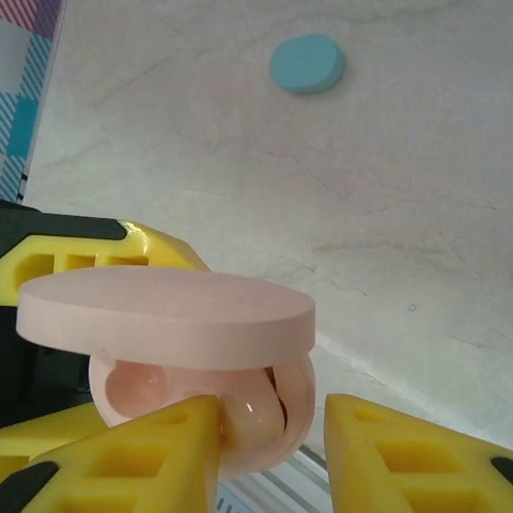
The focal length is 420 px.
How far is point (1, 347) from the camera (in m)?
0.135
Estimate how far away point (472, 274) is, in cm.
30.7
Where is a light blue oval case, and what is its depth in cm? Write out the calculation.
Position in the image: (308, 63)
Opposite edges: (270, 64), (343, 64)
Apparent span = 343 − 270 = 73 px
Physical span ≈ 6.0 cm
Depth = focal length × physical span ÷ apparent span = 420 × 6.0 ÷ 73 = 34.5 cm
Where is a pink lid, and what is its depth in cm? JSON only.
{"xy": [164, 315], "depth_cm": 6.5}
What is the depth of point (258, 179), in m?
0.390
